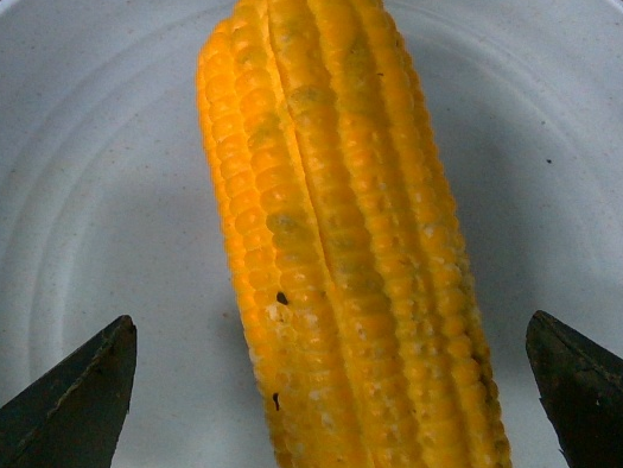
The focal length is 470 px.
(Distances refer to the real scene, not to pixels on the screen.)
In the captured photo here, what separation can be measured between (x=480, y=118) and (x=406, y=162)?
6.4 centimetres

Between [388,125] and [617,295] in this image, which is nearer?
[388,125]

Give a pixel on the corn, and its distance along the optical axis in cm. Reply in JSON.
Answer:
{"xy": [338, 228], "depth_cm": 8.5}

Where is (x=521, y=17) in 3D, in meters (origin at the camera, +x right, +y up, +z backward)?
(0.059, 0.061, -0.134)

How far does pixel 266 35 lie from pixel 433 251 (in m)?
0.052

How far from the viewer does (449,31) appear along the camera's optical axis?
0.138 metres

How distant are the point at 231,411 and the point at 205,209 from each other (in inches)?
2.09

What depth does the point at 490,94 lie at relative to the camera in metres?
0.141

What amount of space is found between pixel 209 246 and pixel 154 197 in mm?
20

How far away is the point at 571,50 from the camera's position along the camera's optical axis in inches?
5.26

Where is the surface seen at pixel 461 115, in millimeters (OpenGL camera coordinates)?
(44, 35, -141)

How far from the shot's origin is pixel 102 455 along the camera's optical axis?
0.280 feet

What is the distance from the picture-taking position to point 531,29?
0.134 m

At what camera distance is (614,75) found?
0.434ft

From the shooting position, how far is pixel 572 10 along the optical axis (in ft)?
0.424

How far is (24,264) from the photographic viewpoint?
115 millimetres

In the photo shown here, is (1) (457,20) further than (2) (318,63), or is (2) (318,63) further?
(1) (457,20)
